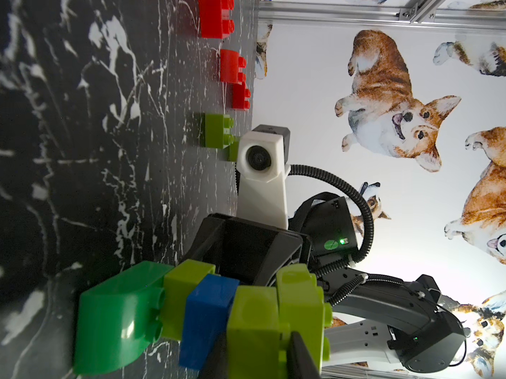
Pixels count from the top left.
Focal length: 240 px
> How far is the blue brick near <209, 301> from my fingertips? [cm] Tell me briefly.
Around 2.6 cm, I'd say.
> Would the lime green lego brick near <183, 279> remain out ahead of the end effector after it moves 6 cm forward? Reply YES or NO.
NO
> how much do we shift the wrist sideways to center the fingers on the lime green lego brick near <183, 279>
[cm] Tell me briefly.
3.6 cm to the left, roughly.
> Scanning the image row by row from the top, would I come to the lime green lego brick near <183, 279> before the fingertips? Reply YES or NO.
YES.
